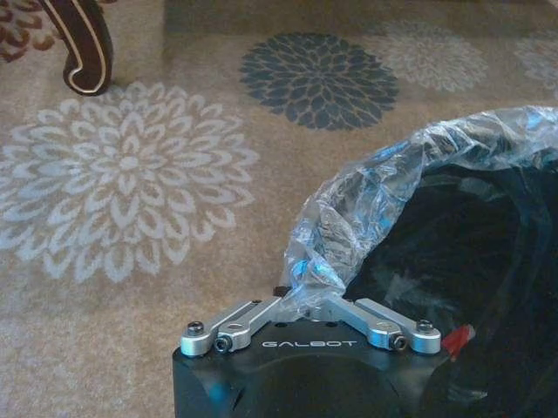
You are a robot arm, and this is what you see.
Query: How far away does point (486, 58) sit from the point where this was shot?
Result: I'd say 94.2 centimeters.
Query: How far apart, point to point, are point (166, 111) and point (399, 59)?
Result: It comes to 60.9 centimeters.
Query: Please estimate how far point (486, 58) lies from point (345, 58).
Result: I get 41.4 centimeters.
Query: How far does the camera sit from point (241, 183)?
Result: About 60.9 centimeters.
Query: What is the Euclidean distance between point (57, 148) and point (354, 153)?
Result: It comes to 54.6 centimeters.
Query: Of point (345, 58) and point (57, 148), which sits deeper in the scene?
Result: The farther one is point (345, 58).
